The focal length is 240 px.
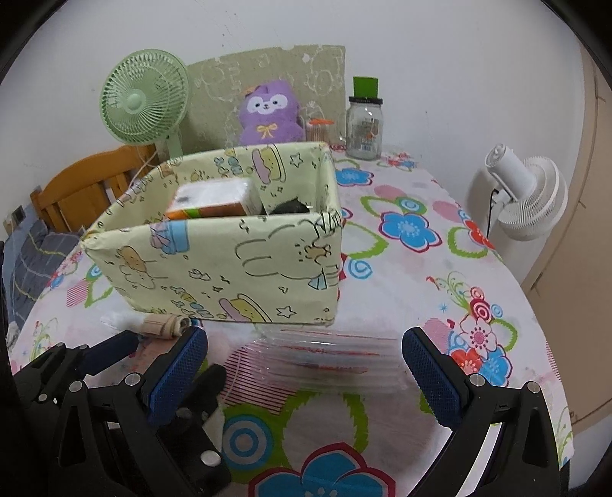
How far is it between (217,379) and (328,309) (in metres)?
0.087

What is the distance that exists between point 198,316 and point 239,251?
0.288ft

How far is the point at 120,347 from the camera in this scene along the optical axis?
0.126 metres

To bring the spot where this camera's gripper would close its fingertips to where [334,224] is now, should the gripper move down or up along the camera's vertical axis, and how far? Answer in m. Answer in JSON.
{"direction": "up", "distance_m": 0.055}

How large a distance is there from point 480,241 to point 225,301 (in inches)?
12.09

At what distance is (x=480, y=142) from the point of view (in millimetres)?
505

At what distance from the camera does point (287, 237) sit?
0.386 feet

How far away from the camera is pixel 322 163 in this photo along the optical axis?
0.191 metres

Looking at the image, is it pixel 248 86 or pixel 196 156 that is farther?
pixel 248 86

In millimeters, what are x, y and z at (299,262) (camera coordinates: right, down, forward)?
(-3, 0, 130)

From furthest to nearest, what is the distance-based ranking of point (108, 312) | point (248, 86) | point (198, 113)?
point (198, 113), point (248, 86), point (108, 312)

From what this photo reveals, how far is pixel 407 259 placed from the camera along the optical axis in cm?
22.9

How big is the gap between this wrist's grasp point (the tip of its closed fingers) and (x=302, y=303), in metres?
0.028

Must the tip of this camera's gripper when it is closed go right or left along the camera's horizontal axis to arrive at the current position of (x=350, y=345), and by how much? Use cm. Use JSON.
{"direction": "right", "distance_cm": 3.3}

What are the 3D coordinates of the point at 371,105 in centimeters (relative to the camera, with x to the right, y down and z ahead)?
(13.6, -31.3, 38.2)

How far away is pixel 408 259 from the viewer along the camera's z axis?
229mm

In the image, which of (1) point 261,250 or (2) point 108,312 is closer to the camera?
(1) point 261,250

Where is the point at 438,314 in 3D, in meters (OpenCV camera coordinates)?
(0.116, 0.046, 0.176)

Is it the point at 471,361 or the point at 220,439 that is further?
the point at 471,361

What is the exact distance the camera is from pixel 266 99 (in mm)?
430

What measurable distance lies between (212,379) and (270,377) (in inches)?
1.99

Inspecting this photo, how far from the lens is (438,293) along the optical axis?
193 mm

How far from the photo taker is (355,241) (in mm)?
255

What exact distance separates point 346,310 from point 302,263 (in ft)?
0.257

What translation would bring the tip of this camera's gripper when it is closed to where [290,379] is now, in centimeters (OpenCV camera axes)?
(-1.1, 4.4, 1.9)

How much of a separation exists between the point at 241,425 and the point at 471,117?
82.2 centimetres

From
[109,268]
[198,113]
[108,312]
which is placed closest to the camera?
[109,268]
